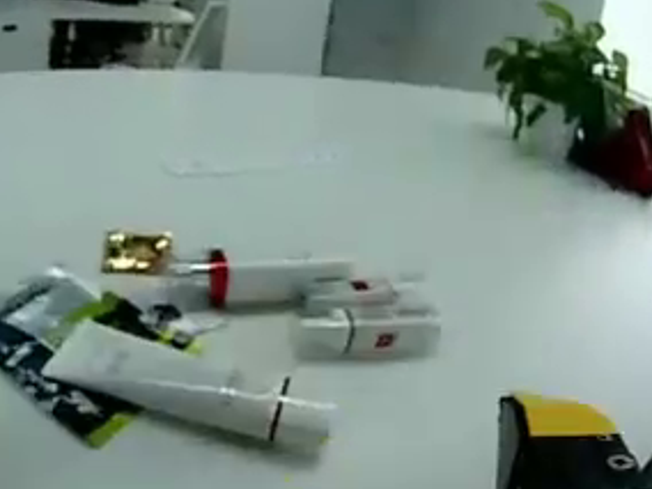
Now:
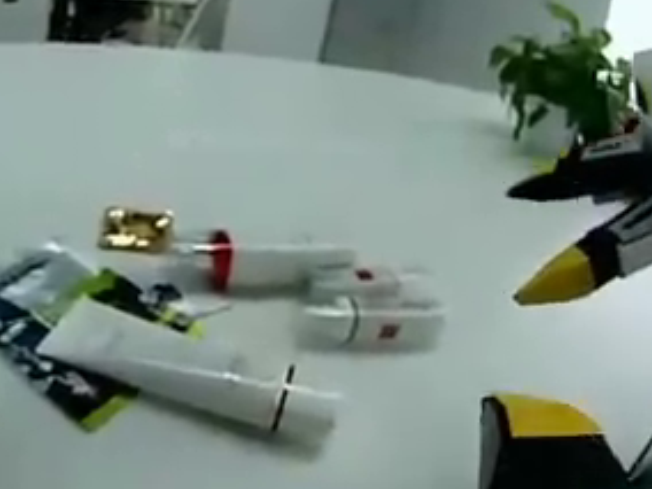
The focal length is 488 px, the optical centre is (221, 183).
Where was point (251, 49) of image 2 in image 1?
[250, 66]
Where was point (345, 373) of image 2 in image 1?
[342, 383]
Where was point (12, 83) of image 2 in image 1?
[13, 114]
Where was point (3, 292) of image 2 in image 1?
[9, 318]
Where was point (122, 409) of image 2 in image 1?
[125, 426]
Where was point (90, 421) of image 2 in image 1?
[95, 437]
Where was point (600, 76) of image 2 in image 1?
[596, 70]
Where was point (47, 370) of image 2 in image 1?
[52, 391]
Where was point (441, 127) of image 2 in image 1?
[440, 133]
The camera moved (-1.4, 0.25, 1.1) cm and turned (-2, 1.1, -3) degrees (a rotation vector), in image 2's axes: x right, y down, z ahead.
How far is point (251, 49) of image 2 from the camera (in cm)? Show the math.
Same point in image 1: (250, 66)
Lens distortion: small
Without the rotation = (250, 66) rotated by (2, -1.1, 3) degrees = (247, 49)
Shift in x = 247 − 251 = -4 px, too small to triangulate
Estimated depth ≈ 305.2 cm
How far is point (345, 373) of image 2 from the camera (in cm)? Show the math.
Same point in image 1: (342, 383)
Lens distortion: too large to triangulate
Estimated depth ≈ 32.2 cm
